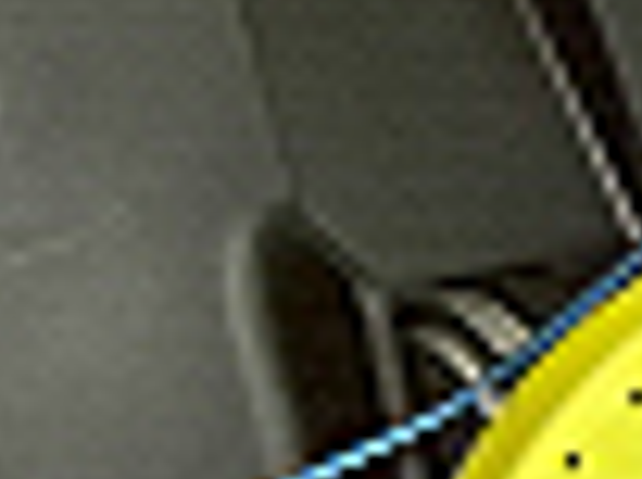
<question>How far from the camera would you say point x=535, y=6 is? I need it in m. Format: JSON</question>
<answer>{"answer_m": 0.610}</answer>
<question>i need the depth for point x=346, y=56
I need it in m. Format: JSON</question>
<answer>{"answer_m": 0.560}</answer>
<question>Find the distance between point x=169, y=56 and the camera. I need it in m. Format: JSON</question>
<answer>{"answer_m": 0.483}</answer>
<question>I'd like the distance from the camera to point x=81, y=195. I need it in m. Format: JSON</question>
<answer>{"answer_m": 0.449}</answer>
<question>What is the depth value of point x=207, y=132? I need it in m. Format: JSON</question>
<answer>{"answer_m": 0.476}</answer>
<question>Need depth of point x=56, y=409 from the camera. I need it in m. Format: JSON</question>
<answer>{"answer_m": 0.417}</answer>
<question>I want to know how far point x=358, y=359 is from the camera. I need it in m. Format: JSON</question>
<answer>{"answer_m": 0.427}</answer>
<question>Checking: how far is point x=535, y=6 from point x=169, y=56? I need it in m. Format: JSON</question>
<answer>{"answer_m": 0.221}</answer>
